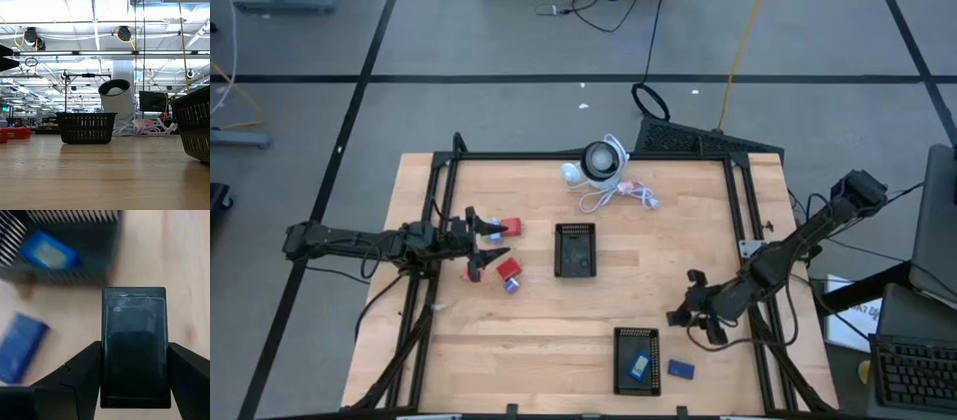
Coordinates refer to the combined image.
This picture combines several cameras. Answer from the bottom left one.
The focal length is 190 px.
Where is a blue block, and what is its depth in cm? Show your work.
Pixel: (17, 348)
Opposite edges: (0, 379), (33, 318)
Span in pixels = √((33 − 0)² + (379 − 318)²) = 69 px
Actual span ≈ 6.2 cm
Depth = focal length × actual span / span in pixels = 190 × 6.2 / 69 = 17.1 cm
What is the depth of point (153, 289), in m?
0.095
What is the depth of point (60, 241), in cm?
23.0
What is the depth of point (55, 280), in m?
0.187
